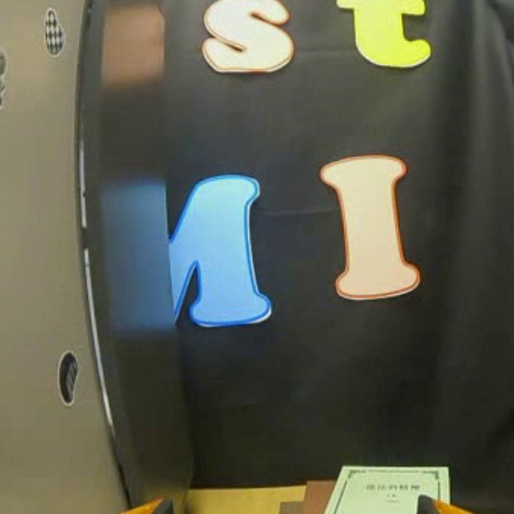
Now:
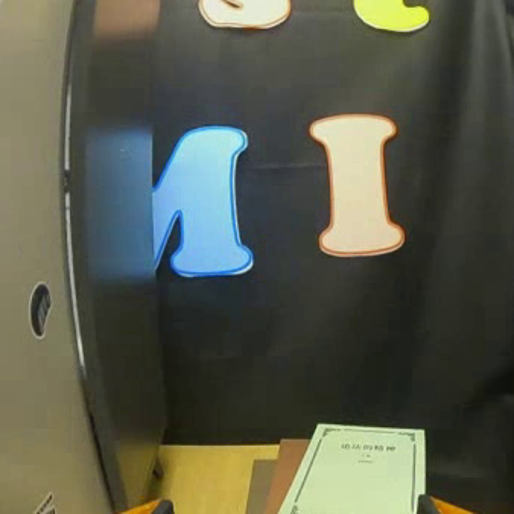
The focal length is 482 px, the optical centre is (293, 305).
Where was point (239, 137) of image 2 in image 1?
[251, 185]
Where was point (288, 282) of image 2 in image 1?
[307, 326]
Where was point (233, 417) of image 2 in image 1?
[259, 461]
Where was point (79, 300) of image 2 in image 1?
[104, 359]
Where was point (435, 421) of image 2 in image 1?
[459, 457]
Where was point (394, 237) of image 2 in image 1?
[410, 278]
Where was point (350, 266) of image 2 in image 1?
[368, 308]
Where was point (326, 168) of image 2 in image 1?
[338, 211]
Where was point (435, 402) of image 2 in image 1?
[458, 436]
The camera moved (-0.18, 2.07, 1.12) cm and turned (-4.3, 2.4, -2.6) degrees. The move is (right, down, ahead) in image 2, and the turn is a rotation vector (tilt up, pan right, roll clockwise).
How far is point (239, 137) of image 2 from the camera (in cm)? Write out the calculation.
Same point in image 1: (251, 185)
Lens distortion: too large to triangulate
Depth by eye ≈ 79.9 cm
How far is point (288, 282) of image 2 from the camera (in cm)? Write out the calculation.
Same point in image 1: (307, 326)
Lens distortion: small
Corrected for the turn = (307, 326) rotated by (4.3, -2.4, 2.6) degrees = (287, 290)
Parallax in y = 290 - 282 = 8 px, too small to triangulate
Depth by eye ≈ 83.5 cm
